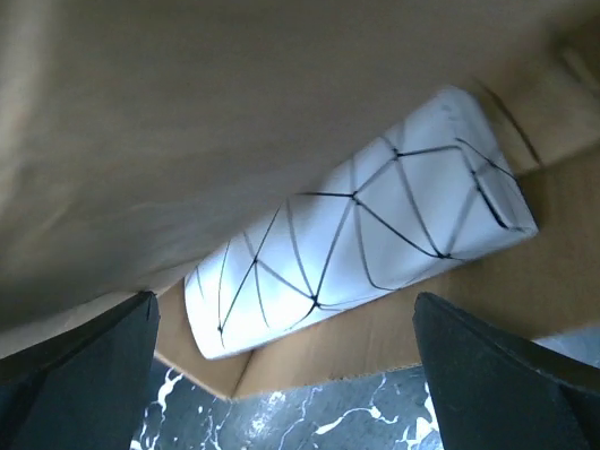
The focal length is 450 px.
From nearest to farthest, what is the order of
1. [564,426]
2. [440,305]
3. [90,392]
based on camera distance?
1. [564,426]
2. [90,392]
3. [440,305]

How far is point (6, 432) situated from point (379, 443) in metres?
0.23

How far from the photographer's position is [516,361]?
0.09 m

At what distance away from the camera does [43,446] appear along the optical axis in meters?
0.08

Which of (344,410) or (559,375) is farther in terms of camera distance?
(344,410)

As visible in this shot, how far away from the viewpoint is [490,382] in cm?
9.2

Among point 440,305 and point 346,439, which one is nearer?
point 440,305

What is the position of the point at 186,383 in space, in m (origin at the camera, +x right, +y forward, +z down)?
(-0.079, 0.303, 0.111)

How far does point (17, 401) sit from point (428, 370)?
10.6 centimetres

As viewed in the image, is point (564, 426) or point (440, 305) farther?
point (440, 305)

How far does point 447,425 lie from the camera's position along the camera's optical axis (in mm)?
116

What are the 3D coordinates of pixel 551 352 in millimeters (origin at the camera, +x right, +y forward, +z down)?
(53, 93, 27)

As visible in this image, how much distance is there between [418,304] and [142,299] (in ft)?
0.29

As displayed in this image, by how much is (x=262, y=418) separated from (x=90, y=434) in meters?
0.20

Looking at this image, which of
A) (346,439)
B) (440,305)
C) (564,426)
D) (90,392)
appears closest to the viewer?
(564,426)

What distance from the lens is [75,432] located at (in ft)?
0.29

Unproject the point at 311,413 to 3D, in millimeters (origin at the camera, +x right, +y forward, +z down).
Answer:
(7, 268, 116)

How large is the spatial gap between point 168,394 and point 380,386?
15.2cm

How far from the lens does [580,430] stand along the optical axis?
64mm

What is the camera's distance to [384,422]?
253mm

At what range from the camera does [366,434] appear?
255 millimetres

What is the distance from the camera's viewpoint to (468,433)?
0.10 metres

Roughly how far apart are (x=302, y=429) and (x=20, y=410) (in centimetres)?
22.5
